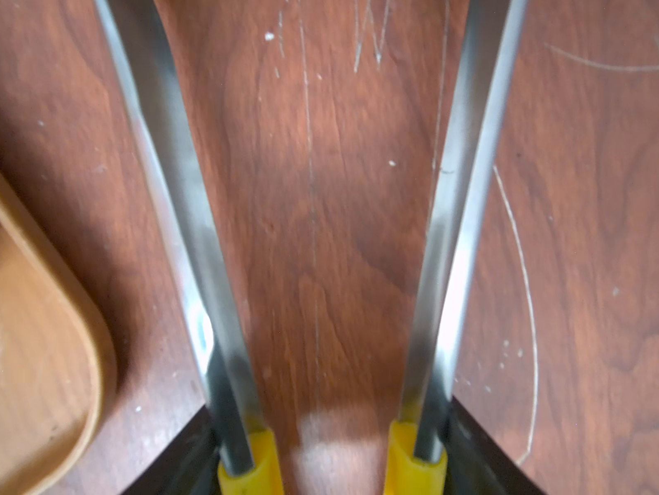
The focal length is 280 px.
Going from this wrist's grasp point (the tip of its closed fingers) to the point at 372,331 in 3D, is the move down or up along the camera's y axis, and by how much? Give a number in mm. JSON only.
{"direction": "up", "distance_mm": 23}

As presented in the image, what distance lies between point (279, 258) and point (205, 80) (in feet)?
0.18

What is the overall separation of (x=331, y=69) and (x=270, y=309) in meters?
0.07

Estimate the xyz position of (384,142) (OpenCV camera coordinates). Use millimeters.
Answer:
(18, -32, 89)

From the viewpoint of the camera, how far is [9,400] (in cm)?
9.6

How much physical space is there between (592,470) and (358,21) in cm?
16.6

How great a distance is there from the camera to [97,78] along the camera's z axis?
0.09 meters

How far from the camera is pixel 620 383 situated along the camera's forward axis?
97 mm

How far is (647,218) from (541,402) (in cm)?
6.8

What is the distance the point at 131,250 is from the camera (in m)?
0.09

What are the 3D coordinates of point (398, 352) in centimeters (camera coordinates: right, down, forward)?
(2.4, 3.4, 9.6)

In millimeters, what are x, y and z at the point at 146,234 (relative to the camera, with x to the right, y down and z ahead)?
(-59, -4, 91)

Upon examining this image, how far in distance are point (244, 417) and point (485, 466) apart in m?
0.06

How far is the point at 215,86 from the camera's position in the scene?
8.7 centimetres

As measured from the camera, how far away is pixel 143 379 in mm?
96

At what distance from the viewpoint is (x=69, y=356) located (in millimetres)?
95

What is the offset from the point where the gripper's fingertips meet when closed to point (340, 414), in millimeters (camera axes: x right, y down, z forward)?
(1, 5, 2)

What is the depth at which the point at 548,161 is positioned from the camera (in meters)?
0.09

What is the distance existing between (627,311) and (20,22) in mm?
215

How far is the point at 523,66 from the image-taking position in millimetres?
86

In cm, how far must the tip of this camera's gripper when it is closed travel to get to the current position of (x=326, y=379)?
0.8

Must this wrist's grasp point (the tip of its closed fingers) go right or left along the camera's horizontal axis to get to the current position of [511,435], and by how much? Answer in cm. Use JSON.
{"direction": "right", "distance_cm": 6.3}
